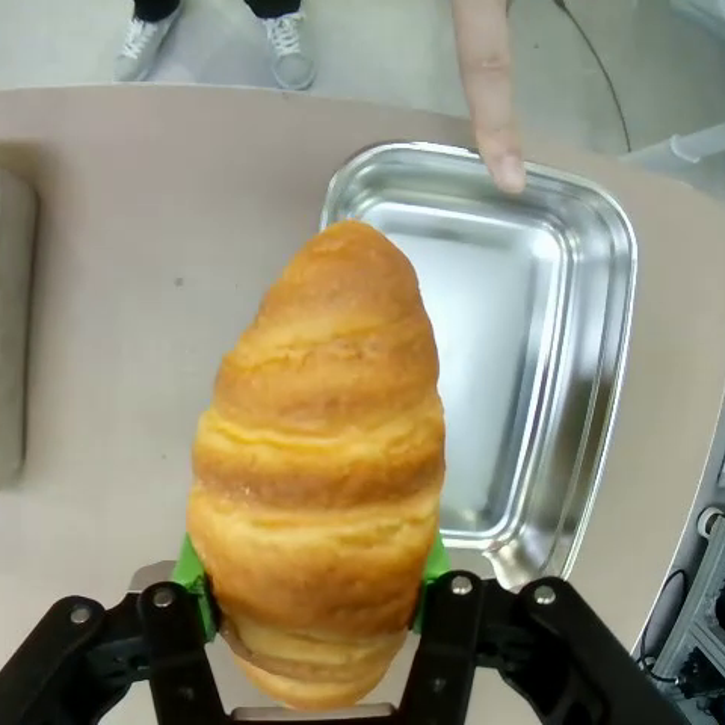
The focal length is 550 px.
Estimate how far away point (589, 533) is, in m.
0.255
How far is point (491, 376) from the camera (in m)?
0.246
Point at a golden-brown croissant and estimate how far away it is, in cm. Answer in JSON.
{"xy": [317, 452], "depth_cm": 10.5}
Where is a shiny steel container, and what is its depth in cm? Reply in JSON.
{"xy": [555, 378], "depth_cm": 23.6}
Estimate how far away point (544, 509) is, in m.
0.233
